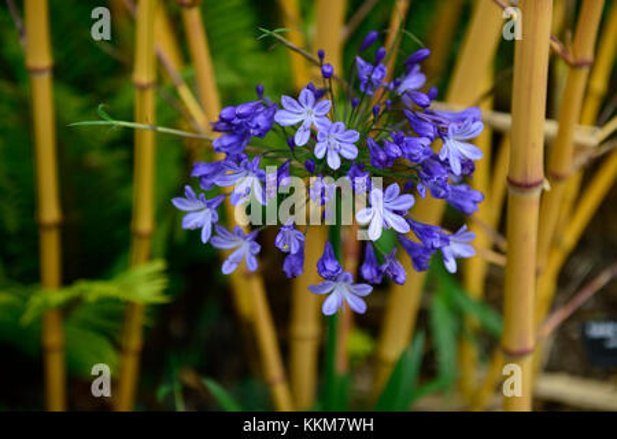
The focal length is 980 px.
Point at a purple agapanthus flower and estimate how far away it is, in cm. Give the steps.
Location: (342, 294)
Opposite edges: (309, 288), (368, 294)
Apparent size = sqrt((368 - 309)**2 + (294 - 288)**2) = 59 px
Physical size ~ 3.7 cm
Distance = focal length * physical size / apparent size = 980 * 3.7 / 59 = 61.5 cm
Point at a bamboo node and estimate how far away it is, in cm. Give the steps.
Location: (525, 187)
Opposite edges: (507, 185), (543, 187)
Apparent size = sqrt((543 - 507)**2 + (187 - 185)**2) = 36 px
Physical size ~ 2.4 cm
Distance = focal length * physical size / apparent size = 980 * 2.4 / 36 = 65.3 cm
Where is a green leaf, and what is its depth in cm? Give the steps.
Location: (111, 288)
Opposite edges: (28, 305), (166, 279)
Apparent size = sqrt((166 - 28)**2 + (305 - 279)**2) = 140 px
Physical size ~ 11.4 cm
Distance = focal length * physical size / apparent size = 980 * 11.4 / 140 = 79.8 cm
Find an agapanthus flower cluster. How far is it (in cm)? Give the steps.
Location: (329, 155)
Opposite edges: (173, 202), (477, 150)
Apparent size = sqrt((477 - 173)**2 + (202 - 150)**2) = 308 px
Physical size ~ 19.5 cm
Distance = focal length * physical size / apparent size = 980 * 19.5 / 308 = 62.0 cm
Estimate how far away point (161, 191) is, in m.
0.968
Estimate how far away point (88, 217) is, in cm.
96.4
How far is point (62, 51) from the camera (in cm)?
106.3
